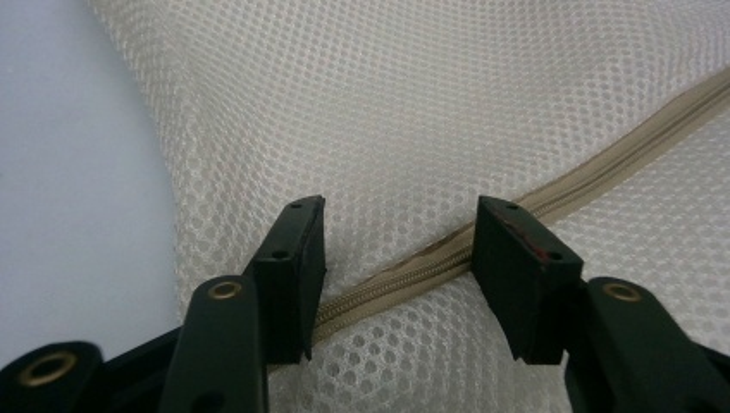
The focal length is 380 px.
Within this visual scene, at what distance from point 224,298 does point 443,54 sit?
0.145 metres

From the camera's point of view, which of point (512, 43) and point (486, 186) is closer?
point (486, 186)

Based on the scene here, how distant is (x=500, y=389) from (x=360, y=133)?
9.2 centimetres

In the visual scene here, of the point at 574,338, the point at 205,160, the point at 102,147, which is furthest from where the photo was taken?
the point at 102,147

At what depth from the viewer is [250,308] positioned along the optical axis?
0.062m

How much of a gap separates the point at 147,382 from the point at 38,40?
0.183 metres

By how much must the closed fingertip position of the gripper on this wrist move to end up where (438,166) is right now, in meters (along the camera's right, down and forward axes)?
(0.014, -0.021, 0.009)

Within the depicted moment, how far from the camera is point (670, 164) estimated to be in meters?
0.122

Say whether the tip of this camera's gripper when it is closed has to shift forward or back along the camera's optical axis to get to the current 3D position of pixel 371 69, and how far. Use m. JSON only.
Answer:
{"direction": "forward", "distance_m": 0.046}

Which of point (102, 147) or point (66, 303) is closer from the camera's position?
point (66, 303)

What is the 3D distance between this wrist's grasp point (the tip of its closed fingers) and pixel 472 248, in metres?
0.023

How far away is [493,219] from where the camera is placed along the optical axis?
8.8 cm

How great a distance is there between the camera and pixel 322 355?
8.6cm

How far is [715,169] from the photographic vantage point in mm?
114

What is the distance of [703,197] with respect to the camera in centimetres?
10.7

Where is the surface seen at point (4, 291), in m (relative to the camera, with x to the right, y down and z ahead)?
(-0.105, 0.025, 0.108)

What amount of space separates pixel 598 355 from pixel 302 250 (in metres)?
0.054

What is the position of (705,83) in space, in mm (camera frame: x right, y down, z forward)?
(132, -48, 144)

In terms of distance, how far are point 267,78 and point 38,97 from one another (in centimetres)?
9.2

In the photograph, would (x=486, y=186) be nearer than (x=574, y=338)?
No

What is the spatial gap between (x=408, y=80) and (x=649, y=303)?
0.122 m

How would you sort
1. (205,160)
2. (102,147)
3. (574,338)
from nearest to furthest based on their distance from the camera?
1. (574,338)
2. (205,160)
3. (102,147)

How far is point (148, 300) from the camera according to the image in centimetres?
10.8

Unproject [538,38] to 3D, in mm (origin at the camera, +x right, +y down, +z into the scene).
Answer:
(77, -75, 165)

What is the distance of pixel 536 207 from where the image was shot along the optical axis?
108 mm

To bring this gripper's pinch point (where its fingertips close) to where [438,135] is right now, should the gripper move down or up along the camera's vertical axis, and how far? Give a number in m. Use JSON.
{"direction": "up", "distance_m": 0.034}

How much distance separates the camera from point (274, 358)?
0.248 ft
